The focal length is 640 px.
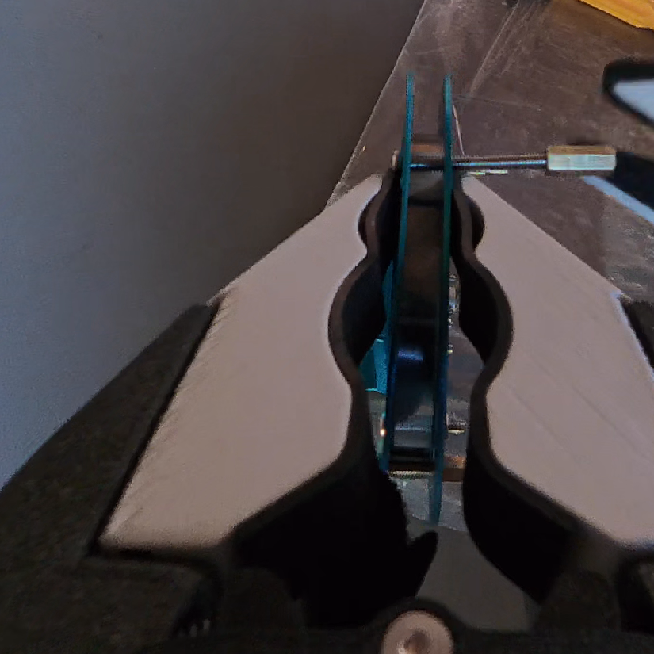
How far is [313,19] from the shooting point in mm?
293

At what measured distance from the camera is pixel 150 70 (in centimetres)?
28.6

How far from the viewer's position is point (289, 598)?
64 mm

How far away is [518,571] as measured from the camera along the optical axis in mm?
77

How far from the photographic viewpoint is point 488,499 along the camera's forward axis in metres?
0.074

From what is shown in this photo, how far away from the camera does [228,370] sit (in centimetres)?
8.7

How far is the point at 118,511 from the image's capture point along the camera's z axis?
74 millimetres

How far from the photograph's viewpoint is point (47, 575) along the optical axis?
69 millimetres
